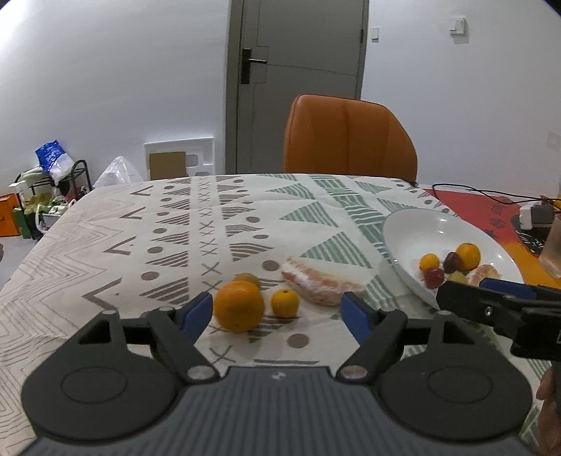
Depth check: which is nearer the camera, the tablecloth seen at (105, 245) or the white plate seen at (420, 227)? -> tablecloth
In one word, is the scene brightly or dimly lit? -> Brightly
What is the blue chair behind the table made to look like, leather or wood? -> The chair behind the table is brown, not blue, and it looks like leather.
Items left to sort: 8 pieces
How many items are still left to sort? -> 8 pieces
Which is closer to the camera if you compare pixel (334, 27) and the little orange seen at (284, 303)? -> little orange seen at (284, 303)
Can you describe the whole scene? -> A table with a spotted, striped surface holds several round orange and yellow items, with more in a white dish on the right. A brown chair back, pale walls and a door are behind the table. Black gripper parts fill the bottom of the view.
